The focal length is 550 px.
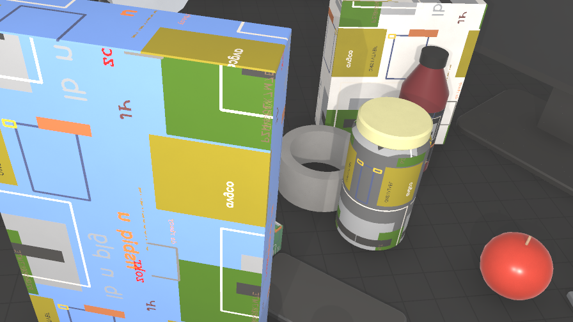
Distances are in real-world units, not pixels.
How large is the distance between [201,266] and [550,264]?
0.33 metres

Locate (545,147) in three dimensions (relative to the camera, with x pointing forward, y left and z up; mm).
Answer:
(734, -345, 18)

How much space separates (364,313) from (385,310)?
2.0cm

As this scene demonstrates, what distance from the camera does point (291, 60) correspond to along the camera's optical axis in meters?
0.89

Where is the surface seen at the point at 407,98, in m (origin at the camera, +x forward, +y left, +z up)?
(0.627, -0.138, 0.072)

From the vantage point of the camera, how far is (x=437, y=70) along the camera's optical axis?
608mm

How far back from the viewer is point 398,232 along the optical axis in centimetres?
56.4

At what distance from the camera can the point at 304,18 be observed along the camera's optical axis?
40.14 inches

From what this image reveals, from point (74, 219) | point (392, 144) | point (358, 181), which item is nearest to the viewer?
point (74, 219)

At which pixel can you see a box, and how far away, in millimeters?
[391,52], 640 millimeters

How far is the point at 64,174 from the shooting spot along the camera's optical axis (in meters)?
0.35

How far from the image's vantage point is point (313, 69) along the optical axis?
87.4 cm

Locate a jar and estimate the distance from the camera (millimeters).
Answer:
(382,172), 507 millimeters

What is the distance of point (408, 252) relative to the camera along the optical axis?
58.1cm

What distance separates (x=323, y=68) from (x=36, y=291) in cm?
42.1

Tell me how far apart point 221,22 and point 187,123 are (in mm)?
63

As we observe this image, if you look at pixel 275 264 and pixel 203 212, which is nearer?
pixel 203 212

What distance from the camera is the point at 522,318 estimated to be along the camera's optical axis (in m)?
0.53
